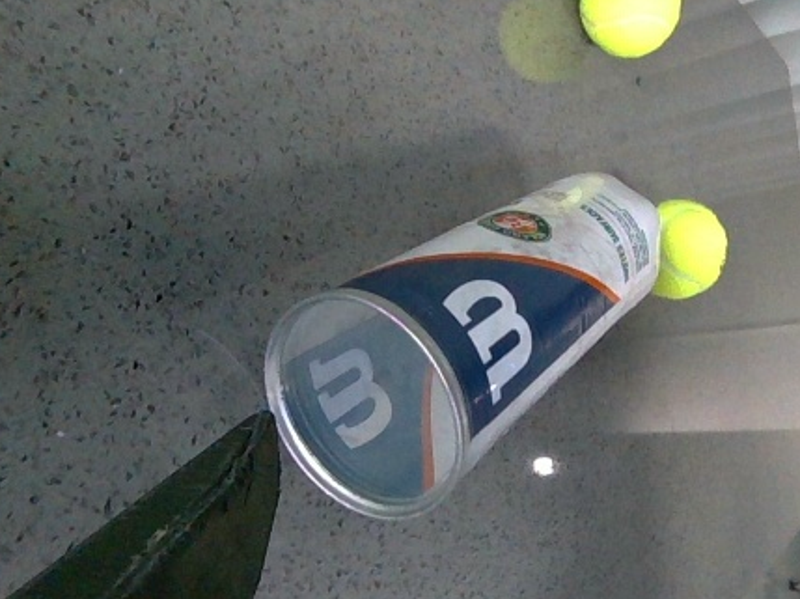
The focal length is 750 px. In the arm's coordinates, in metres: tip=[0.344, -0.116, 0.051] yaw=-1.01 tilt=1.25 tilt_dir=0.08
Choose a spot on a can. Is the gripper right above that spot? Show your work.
Can: pixel (455, 361)
Spot straight below the gripper: (44, 533)
Offset right in the picture ≈ 0.051 m
Offset up in the picture ≈ 0.044 m
Picture right, in the arm's axes = (cos(yaw), sin(yaw)) = (cos(-1.01), sin(-1.01)) = (0.532, -0.847)
Picture up, in the arm's axes = (-sin(yaw), cos(yaw)) = (0.847, 0.532)
Move = offset right * picture right + offset up * picture up = 0.051 * (0.532, -0.847) + 0.044 * (0.847, 0.532) = (0.064, -0.020) m
New position = tip + move = (0.344, -0.116) + (0.064, -0.020) = (0.408, -0.136) m
Length of the move = sqrt(0.064^2 + (-0.020)^2) = 0.067 m
Lined up (within 0.02 m)? 0.067 >= 0.02, so no
